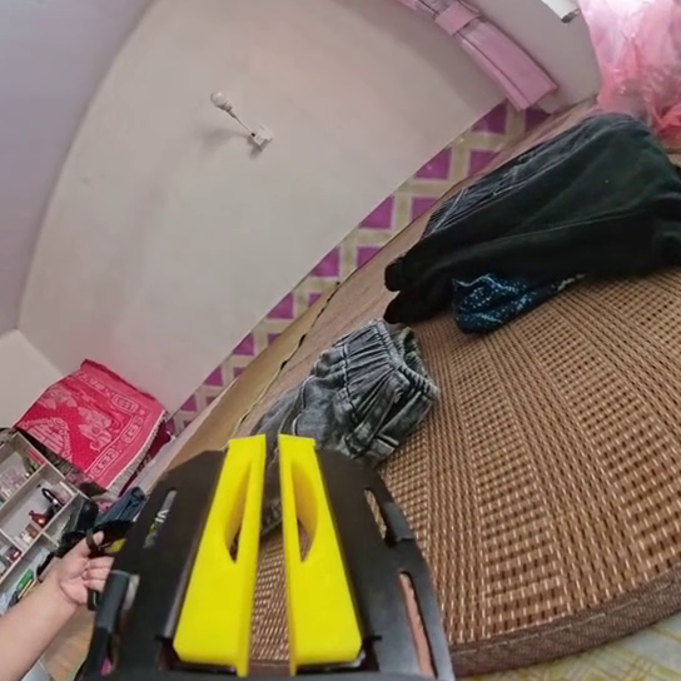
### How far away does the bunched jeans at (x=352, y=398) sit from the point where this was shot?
40 centimeters

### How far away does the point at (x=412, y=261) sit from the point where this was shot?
65 centimeters

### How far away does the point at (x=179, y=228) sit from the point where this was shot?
262 centimeters

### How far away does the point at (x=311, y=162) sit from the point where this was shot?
229 centimeters

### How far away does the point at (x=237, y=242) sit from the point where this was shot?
258 centimeters

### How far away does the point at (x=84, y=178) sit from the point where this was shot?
253 centimeters

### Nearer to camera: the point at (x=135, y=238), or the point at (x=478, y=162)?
the point at (x=478, y=162)

